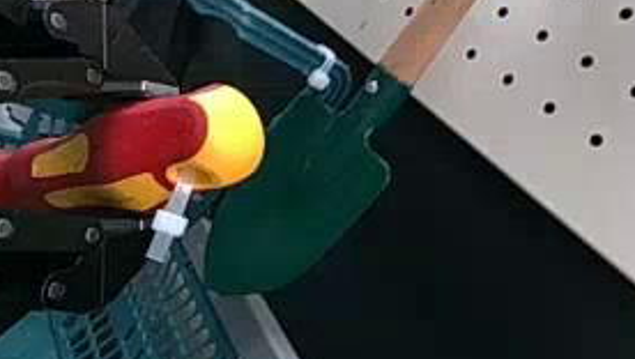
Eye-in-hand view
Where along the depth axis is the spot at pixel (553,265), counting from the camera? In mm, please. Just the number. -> 236
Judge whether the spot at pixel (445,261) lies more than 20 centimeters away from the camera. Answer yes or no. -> Yes
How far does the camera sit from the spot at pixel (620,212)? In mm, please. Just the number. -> 214
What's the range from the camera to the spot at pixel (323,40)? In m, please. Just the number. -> 0.37
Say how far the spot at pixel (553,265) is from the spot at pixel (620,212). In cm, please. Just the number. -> 4
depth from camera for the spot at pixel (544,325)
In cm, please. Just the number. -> 23
